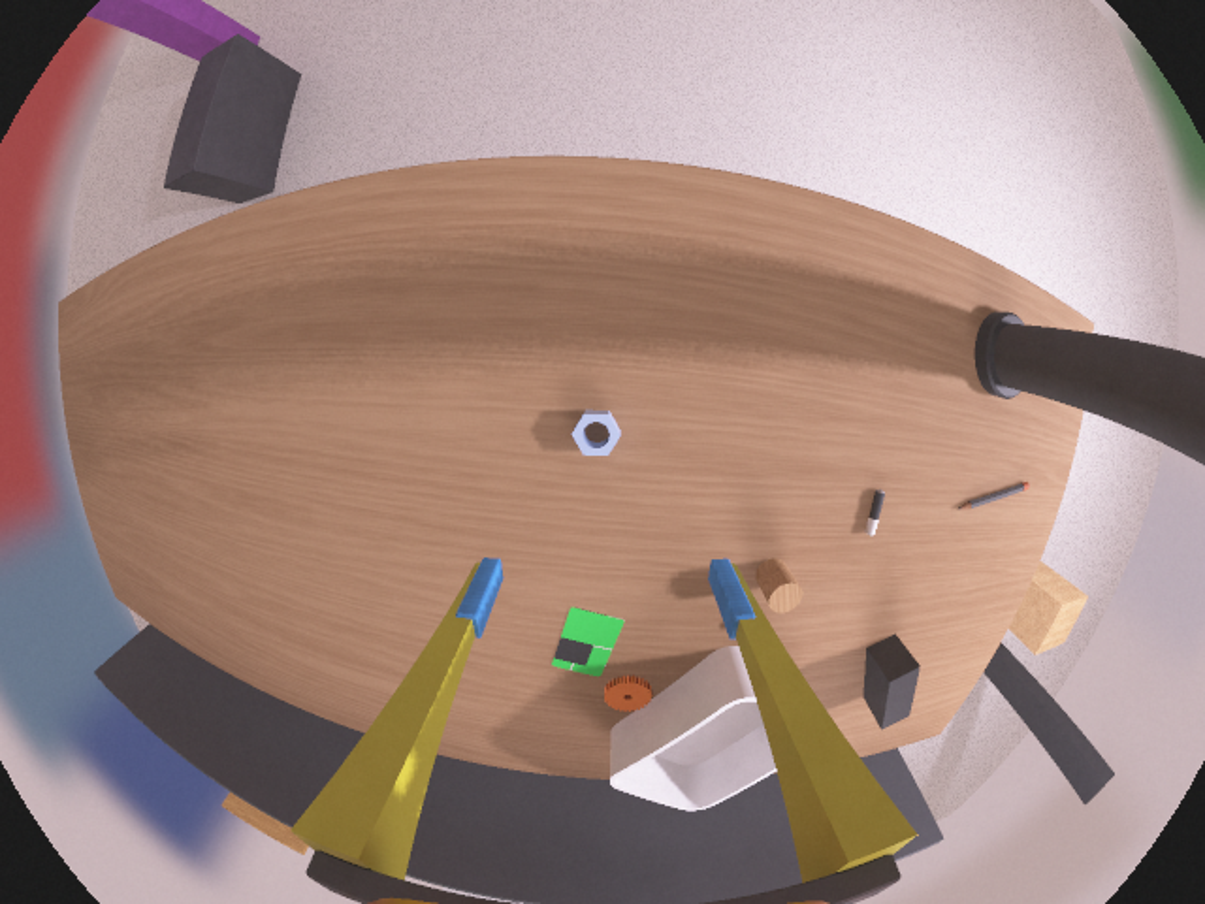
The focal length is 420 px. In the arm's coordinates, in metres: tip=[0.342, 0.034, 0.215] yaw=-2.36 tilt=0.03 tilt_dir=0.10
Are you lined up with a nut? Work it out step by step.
Nut: pixel (592, 445)
Going straight down, the gripper lands at: (612, 432)
Gap right in the picture ≈ -0.015 m
Gap up in the picture ≈ -0.012 m
Picture right, in the arm's axes = (cos(yaw), sin(yaw)) = (cos(-2.36), sin(-2.36)) = (-0.710, -0.704)
Picture up, in the arm's axes = (-sin(yaw), cos(yaw)) = (0.704, -0.710)
Move = gap right × picture right + gap up × picture up = -0.015 × (-0.710, -0.704) + (-0.012) × (0.704, -0.710) = (0.002, 0.019) m
New position = tip + move = (0.342, 0.034) + (0.002, 0.019) = (0.344, 0.053) m
Length of the move = √(0.002² + 0.019²) = 0.019 m
Lined up (within 0.02 m)? 0.019 < 0.02, so yes
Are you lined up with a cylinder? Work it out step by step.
Cylinder: pixel (778, 586)
Going straight down, the gripper lands at: (612, 432)
Gap right in the picture ≈ 0.142 m
Gap up in the picture ≈ -0.125 m
Picture right, in the arm's axes = (cos(yaw), sin(yaw)) = (cos(-2.36), sin(-2.36)) = (-0.710, -0.704)
Picture up, in the arm's axes = (-sin(yaw), cos(yaw)) = (0.704, -0.710)
Move = gap right × picture right + gap up × picture up = 0.142 × (-0.710, -0.704) + (-0.125) × (0.704, -0.710) = (-0.189, -0.011) m
New position = tip + move = (0.342, 0.034) + (-0.189, -0.011) = (0.153, 0.023) m
Length of the move = √((-0.189)² + (-0.011)²) = 0.189 m
Lined up (within 0.02 m)? 0.189 ≥ 0.02, so no
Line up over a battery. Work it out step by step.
Battery: pixel (874, 513)
Going straight down, the gripper lands at: (612, 432)
Gap right in the picture ≈ 0.248 m
Gap up in the picture ≈ -0.076 m
Picture right, in the arm's axes = (cos(yaw), sin(yaw)) = (cos(-2.36), sin(-2.36)) = (-0.710, -0.704)
Picture up, in the arm's axes = (-sin(yaw), cos(yaw)) = (0.704, -0.710)
Move = gap right × picture right + gap up × picture up = 0.248 × (-0.710, -0.704) + (-0.076) × (0.704, -0.710) = (-0.230, -0.121) m
New position = tip + move = (0.342, 0.034) + (-0.230, -0.121) = (0.112, -0.087) m
Length of the move = √((-0.230)² + (-0.121)²) = 0.260 m
Already lined up (within 0.02 m)? 0.260 ≥ 0.02, so no
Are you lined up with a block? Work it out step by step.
Block: pixel (889, 680)
Going straight down, the gripper lands at: (612, 432)
Gap right in the picture ≈ 0.305 m
Gap up in the picture ≈ -0.259 m
Picture right, in the arm's axes = (cos(yaw), sin(yaw)) = (cos(-2.36), sin(-2.36)) = (-0.710, -0.704)
Picture up, in the arm's axes = (-sin(yaw), cos(yaw)) = (0.704, -0.710)
Move = gap right × picture right + gap up × picture up = 0.305 × (-0.710, -0.704) + (-0.259) × (0.704, -0.710) = (-0.399, -0.031) m
New position = tip + move = (0.342, 0.034) + (-0.399, -0.031) = (-0.057, 0.003) m
Length of the move = √((-0.399)² + (-0.031)²) = 0.400 m
Lined up (within 0.02 m)? 0.400 ≥ 0.02, so no
